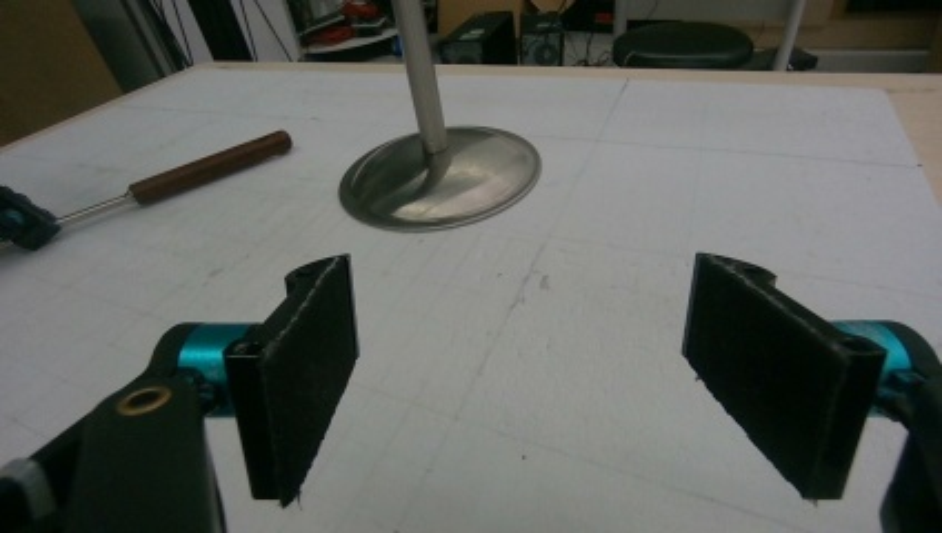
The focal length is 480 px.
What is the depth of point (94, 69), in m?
1.669
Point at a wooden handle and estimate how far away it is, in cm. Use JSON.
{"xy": [216, 165], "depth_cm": 39.1}
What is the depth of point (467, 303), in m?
0.246
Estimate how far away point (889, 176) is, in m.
0.286
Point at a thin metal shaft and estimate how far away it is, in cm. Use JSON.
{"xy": [427, 94], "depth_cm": 31.4}
